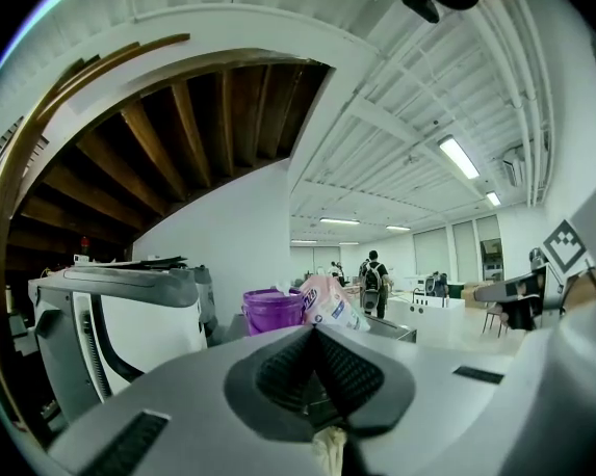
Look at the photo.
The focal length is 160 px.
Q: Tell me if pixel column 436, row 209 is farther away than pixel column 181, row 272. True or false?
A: True
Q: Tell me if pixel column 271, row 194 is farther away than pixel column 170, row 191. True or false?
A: True
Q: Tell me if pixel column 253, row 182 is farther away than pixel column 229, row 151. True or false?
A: True
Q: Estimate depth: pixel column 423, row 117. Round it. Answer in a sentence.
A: Pixel column 423, row 117 appears at a camera distance of 114cm.
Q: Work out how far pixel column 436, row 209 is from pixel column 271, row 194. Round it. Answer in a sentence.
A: The segment joining pixel column 436, row 209 and pixel column 271, row 194 has a length of 433cm.
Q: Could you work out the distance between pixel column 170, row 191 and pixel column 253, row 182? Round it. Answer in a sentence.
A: Taking depth into account, pixel column 170, row 191 and pixel column 253, row 182 are 88cm apart.
